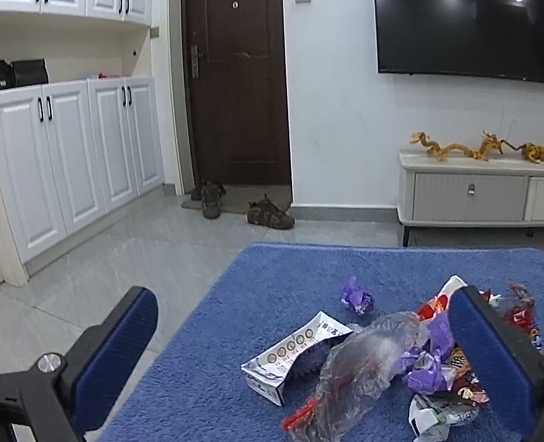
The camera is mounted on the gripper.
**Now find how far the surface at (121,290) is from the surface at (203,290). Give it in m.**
About 0.39 meters

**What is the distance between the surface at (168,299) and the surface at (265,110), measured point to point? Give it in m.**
About 1.63 meters

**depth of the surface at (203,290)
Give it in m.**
About 1.44 meters

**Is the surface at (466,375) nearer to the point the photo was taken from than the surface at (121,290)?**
Yes

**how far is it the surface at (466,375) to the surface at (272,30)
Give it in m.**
About 2.49 meters

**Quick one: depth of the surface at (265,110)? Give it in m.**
About 2.48 meters

